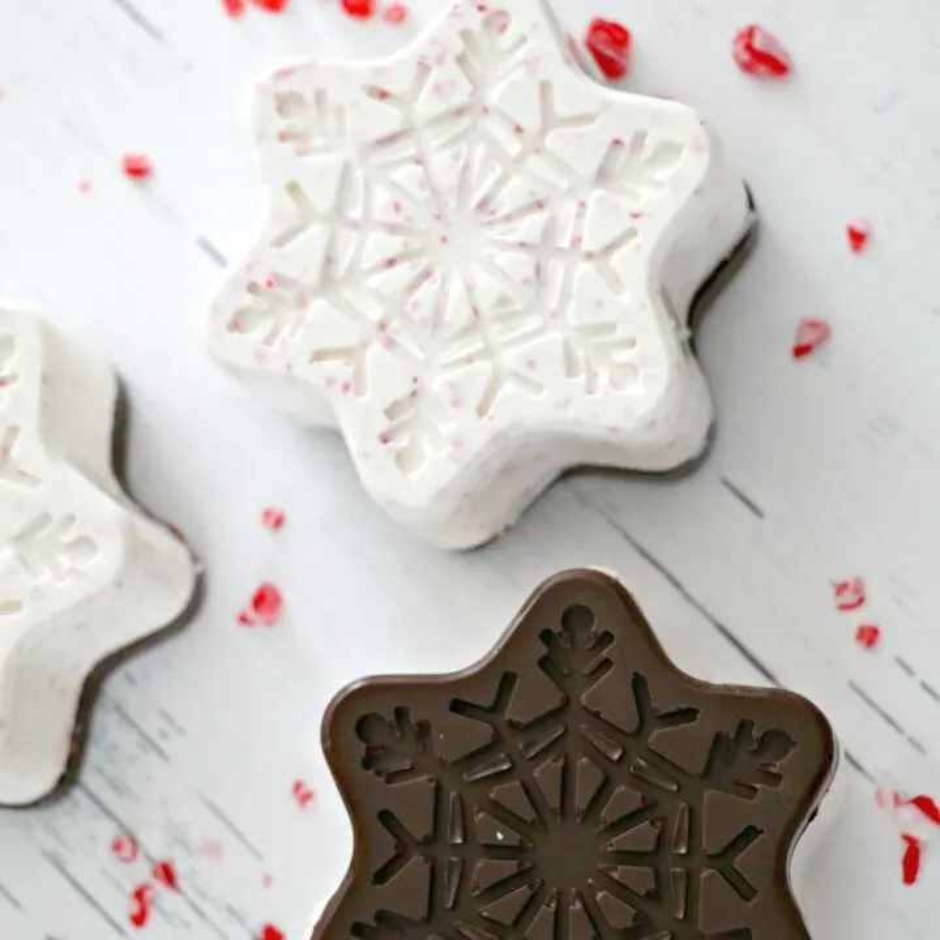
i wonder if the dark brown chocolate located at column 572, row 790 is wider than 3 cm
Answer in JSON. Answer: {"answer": true}
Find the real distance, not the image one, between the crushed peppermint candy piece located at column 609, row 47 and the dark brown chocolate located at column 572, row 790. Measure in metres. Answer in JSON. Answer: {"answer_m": 0.099}
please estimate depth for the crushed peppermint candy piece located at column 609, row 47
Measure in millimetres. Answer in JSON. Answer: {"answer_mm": 279}
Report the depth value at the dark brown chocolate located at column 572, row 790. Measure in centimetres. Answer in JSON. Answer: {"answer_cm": 25.5}
